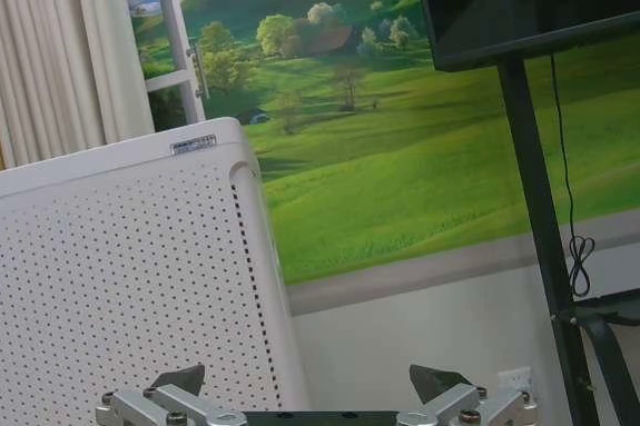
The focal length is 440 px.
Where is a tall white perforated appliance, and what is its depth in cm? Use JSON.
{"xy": [95, 271], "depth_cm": 66.4}
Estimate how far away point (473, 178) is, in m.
1.126
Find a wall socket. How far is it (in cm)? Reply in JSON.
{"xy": [518, 378], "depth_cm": 112.3}
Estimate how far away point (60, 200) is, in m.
0.665
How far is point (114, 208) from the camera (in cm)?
66.1
